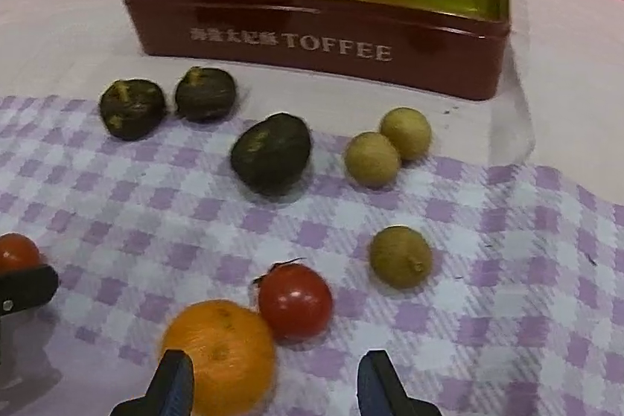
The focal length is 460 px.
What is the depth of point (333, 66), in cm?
24.3
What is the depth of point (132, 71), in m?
0.280
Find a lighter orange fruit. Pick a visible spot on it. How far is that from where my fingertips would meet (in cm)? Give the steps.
Where the fingertips would meet: at (277, 370), depth ≈ 12.9 cm
Lighter orange fruit: at (229, 348), depth ≈ 14.5 cm
Ahead = object depth − fingertip depth = 14.5 − 12.9 = 1.6 cm
Right of the fingertips ≈ -1.5 cm
Down from the fingertips ≈ -0.3 cm
Straight-line distance = √(ahead² + right² + down²) = √(1.6² + (-1.5)² + (-0.3)²) = 2.2 cm
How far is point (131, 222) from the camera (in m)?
0.216
